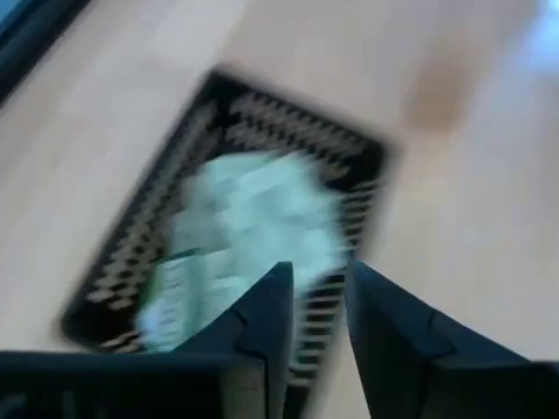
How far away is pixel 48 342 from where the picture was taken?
0.628ft

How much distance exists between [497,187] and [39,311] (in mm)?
301

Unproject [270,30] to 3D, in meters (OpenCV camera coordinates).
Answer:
(-0.007, -0.134, 0.283)

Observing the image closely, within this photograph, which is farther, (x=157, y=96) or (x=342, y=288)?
(x=157, y=96)

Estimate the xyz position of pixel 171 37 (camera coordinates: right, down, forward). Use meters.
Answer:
(-0.077, -0.122, 0.266)

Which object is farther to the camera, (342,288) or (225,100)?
(225,100)

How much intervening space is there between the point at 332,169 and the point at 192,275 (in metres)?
0.10

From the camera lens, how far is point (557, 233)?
26.5cm

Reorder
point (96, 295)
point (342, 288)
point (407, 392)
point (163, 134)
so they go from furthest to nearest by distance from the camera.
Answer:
point (163, 134), point (342, 288), point (96, 295), point (407, 392)

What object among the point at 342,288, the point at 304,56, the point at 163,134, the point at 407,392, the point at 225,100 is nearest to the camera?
the point at 407,392

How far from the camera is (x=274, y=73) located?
27.1 cm

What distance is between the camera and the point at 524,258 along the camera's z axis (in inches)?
10.02

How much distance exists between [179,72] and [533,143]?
0.27 metres

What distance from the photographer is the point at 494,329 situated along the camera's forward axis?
234mm

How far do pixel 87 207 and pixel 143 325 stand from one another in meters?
0.08

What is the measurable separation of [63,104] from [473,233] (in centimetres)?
28.1

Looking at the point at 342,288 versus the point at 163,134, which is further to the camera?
the point at 163,134

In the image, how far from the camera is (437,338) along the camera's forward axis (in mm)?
63

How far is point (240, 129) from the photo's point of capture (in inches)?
9.16

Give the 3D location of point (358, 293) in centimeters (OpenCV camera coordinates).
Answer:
(1.8, 2.0, 8.8)

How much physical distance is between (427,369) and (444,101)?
27.4cm

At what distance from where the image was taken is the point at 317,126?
8.40 inches

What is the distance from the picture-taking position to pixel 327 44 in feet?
0.94
